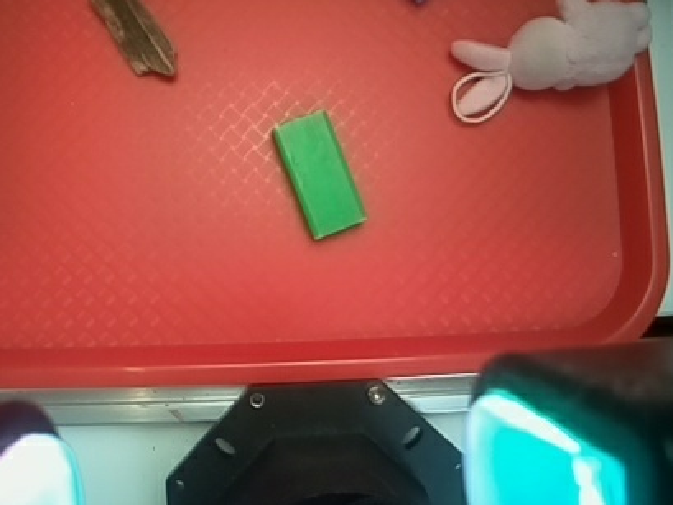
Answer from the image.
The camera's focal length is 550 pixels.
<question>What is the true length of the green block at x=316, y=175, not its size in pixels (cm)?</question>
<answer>approx. 5.9 centimeters</answer>
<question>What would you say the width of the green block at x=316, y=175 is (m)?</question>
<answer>approx. 0.028 meters</answer>
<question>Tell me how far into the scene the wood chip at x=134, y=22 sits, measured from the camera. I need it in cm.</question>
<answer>approx. 27.5 centimeters</answer>
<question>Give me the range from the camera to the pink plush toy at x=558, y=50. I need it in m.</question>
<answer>approx. 0.259 meters</answer>
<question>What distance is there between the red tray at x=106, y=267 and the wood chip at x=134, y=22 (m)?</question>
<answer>approx. 0.126 meters</answer>
